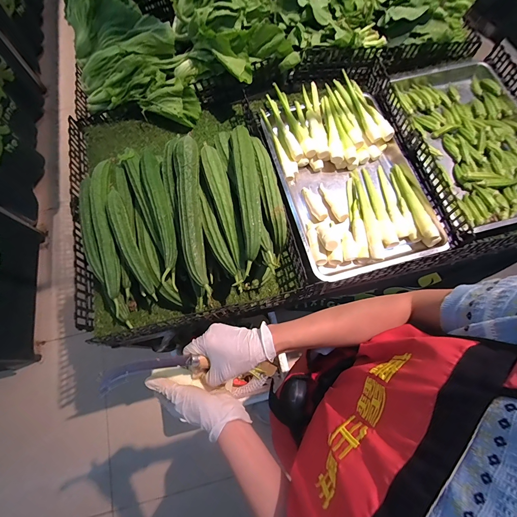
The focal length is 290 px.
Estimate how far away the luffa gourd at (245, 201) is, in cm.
69.8
